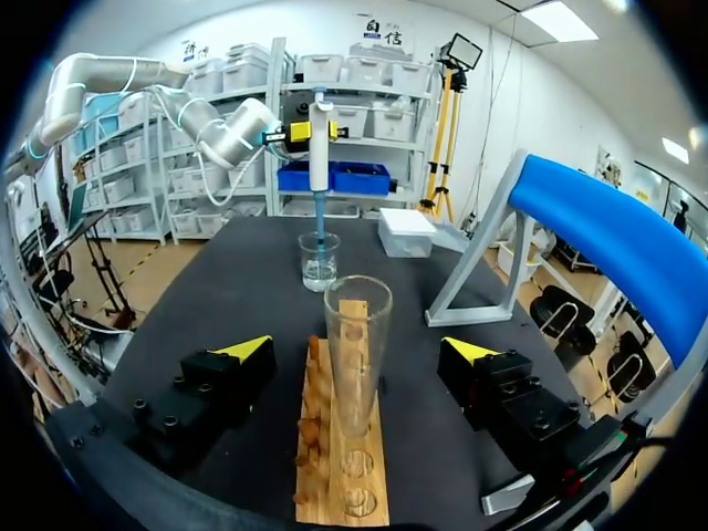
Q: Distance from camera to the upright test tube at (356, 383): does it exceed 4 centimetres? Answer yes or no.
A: yes
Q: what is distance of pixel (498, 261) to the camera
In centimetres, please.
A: approx. 200.3 centimetres
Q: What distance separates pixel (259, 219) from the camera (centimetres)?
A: approx. 63.1 centimetres
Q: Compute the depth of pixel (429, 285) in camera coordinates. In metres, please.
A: approx. 0.421 metres
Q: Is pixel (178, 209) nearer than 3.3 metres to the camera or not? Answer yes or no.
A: yes
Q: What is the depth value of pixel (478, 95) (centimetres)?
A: approx. 172.3 centimetres
